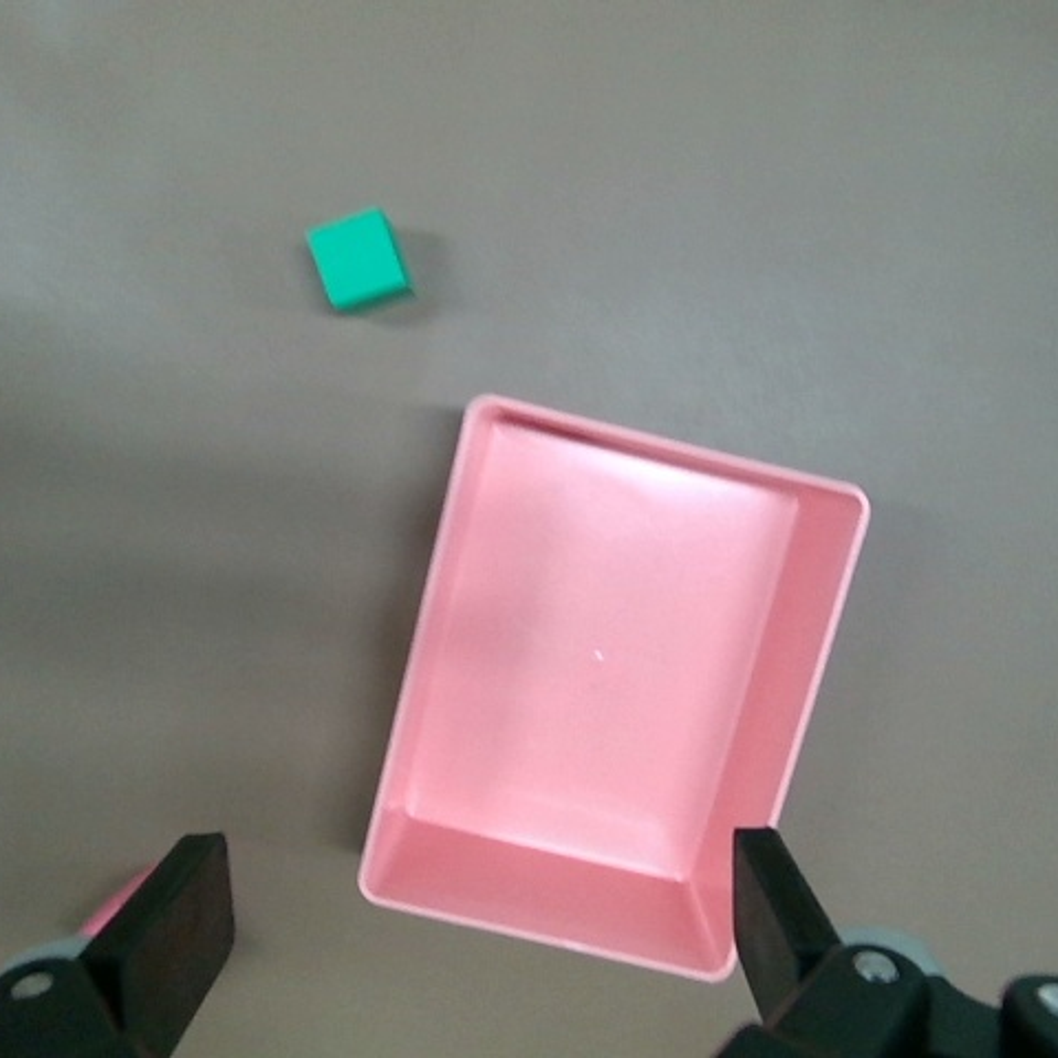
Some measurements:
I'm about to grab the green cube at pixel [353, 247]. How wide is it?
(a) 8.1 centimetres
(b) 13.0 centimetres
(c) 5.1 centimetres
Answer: (c) 5.1 centimetres
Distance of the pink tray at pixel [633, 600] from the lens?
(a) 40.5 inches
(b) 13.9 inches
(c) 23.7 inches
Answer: (c) 23.7 inches
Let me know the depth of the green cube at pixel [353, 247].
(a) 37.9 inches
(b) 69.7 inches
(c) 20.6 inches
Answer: (c) 20.6 inches
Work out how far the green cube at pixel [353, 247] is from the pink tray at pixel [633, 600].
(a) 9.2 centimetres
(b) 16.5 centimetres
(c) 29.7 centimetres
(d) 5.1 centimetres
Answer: (c) 29.7 centimetres
